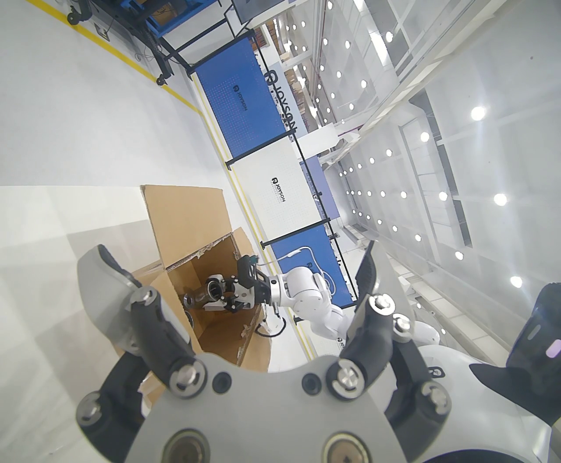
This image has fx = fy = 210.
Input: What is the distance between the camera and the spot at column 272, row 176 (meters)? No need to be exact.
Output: 3.09
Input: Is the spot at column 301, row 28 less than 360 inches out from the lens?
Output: Yes
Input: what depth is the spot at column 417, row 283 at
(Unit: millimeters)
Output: 6318
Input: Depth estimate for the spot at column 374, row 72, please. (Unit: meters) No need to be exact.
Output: 4.79
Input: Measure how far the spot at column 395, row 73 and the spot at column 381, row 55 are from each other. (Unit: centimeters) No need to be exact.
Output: 50
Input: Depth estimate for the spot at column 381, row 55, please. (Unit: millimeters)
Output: 4450
